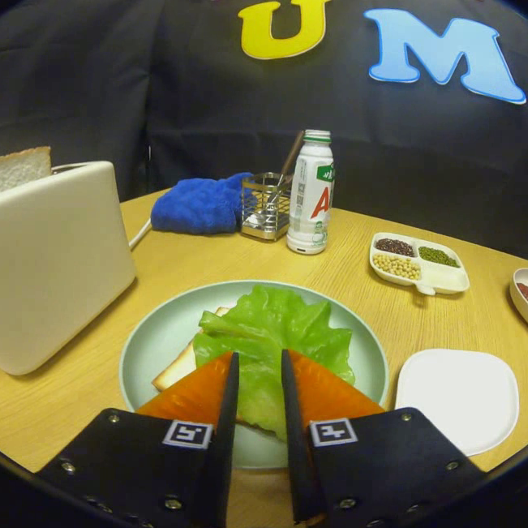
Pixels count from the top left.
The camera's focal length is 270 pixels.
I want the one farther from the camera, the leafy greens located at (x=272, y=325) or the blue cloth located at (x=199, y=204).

The blue cloth is further away.

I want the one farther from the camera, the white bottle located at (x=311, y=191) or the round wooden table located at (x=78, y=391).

The white bottle is further away.

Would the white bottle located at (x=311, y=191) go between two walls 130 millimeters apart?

Yes

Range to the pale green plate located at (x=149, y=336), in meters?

Maybe 0.204 meters.

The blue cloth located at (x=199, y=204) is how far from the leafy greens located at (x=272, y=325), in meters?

That's roughly 0.330 meters.

